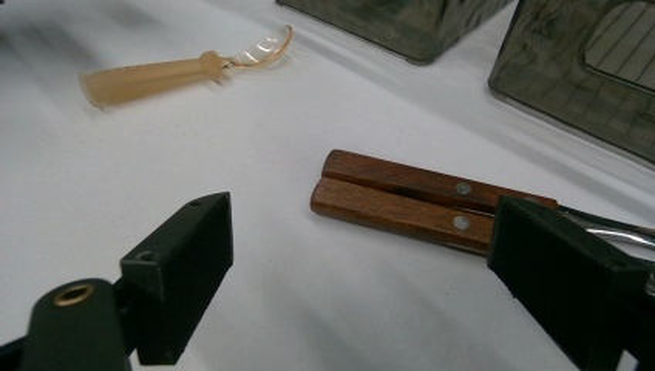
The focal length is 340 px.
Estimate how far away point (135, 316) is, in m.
0.054
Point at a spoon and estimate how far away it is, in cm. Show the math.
Location: (116, 85)
Edge pixels: (84, 93), (288, 44)
Size in the image = √((288 − 84)² + (93 − 44)²) = 210 px
True size ≈ 12.4 cm
Depth = focal length × true size / size in the image = 340 × 12.4 / 210 = 20.1 cm
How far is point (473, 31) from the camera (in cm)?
22.5
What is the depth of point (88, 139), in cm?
18.6
